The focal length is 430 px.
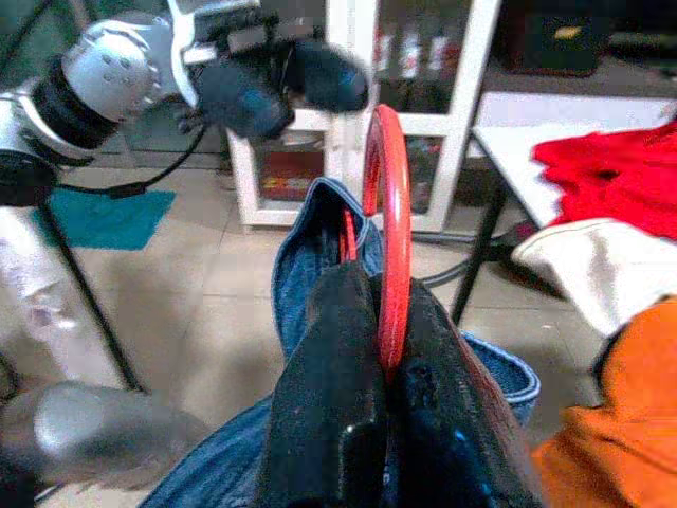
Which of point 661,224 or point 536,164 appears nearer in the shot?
point 661,224

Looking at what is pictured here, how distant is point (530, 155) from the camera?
0.649 m

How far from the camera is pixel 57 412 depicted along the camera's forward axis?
34.9cm

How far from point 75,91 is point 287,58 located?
15.5 centimetres

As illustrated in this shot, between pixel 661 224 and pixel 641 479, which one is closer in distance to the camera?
pixel 641 479

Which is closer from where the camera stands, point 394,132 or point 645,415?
point 394,132

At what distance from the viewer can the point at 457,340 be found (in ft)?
0.219

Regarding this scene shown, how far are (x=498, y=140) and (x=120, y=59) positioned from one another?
58.5cm

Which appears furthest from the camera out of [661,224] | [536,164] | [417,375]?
[536,164]

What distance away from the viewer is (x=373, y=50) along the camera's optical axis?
1157 mm

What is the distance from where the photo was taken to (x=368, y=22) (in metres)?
1.099

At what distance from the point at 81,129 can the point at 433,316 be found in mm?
313

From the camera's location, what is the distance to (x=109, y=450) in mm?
384

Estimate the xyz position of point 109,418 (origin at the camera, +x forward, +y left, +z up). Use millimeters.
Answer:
(387, 207, -156)

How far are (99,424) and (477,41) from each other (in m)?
1.159

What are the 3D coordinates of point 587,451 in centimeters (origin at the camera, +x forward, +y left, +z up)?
(33.2, -19.8, -16.0)

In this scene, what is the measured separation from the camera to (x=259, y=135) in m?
0.181

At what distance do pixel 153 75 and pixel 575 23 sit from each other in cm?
120.2

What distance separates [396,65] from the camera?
1190mm

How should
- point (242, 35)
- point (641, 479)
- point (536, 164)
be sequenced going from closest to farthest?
1. point (242, 35)
2. point (641, 479)
3. point (536, 164)

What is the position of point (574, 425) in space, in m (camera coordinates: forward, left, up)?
(0.351, -0.199, -0.148)

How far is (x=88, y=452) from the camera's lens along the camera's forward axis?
0.364 metres

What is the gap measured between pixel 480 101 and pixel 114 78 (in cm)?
114.1
